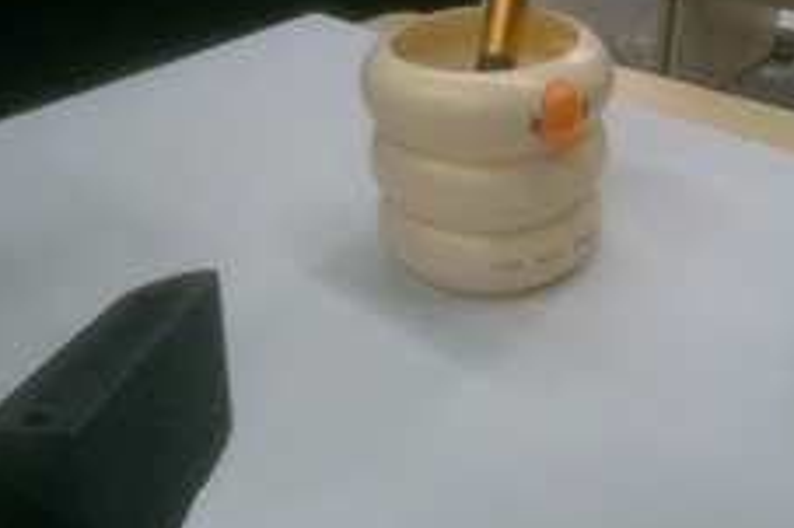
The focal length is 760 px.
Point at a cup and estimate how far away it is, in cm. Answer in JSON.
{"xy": [487, 155], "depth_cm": 28.8}
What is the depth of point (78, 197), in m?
0.420
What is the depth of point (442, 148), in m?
0.290
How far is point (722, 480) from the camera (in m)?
0.248
